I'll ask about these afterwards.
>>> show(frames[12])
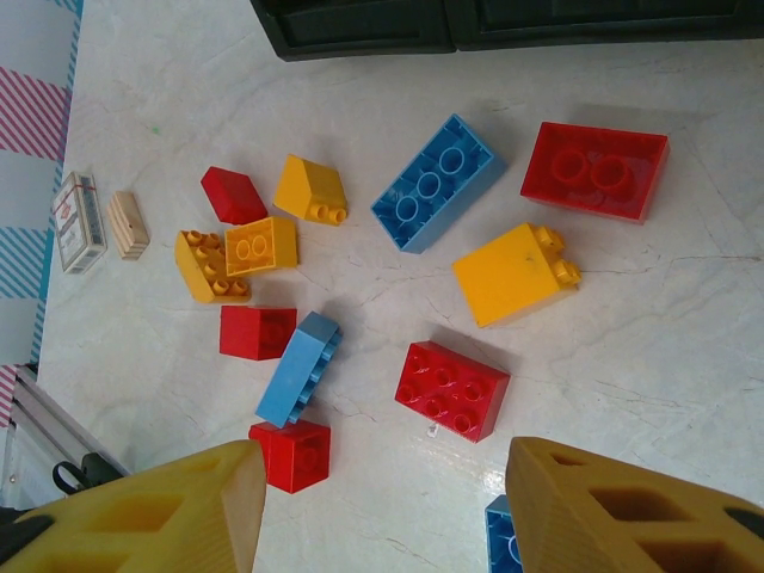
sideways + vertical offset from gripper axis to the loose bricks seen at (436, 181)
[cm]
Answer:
Right: 2.8 centimetres / up: 1.6 centimetres.
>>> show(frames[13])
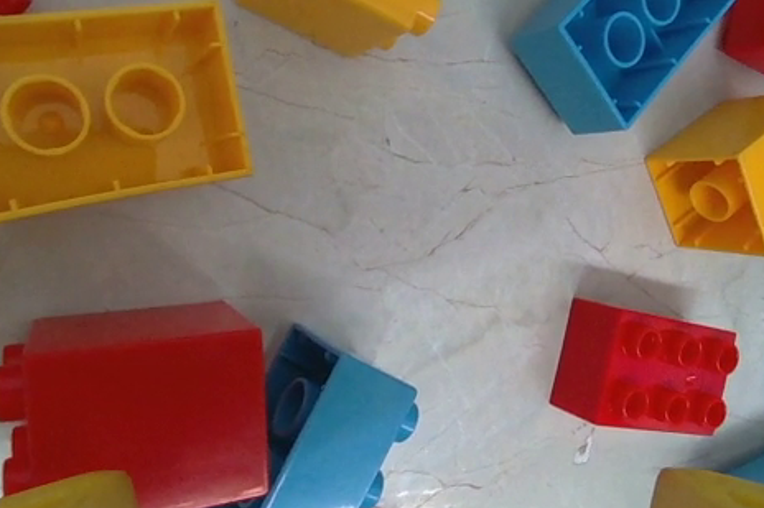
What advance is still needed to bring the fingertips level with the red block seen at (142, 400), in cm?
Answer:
1.8 centimetres.
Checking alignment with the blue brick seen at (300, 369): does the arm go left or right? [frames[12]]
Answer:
Left.
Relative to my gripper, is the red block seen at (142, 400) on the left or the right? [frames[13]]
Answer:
Left.
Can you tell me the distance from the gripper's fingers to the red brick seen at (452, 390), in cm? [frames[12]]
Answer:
13.6 centimetres.
